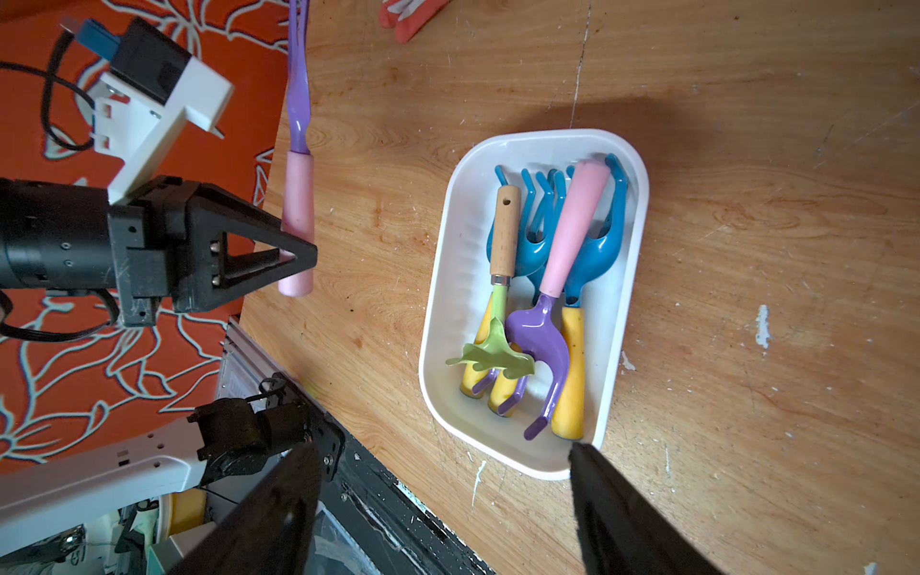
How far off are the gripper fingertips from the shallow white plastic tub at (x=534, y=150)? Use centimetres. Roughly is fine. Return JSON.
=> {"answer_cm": 25}
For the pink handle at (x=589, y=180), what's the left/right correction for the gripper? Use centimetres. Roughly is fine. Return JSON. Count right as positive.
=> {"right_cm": 10}
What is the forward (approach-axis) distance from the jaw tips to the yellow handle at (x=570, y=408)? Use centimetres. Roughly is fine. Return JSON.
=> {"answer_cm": 13}
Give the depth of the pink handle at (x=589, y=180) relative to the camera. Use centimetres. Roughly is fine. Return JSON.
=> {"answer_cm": 25}
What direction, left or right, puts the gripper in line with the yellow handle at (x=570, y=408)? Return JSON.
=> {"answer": "right"}
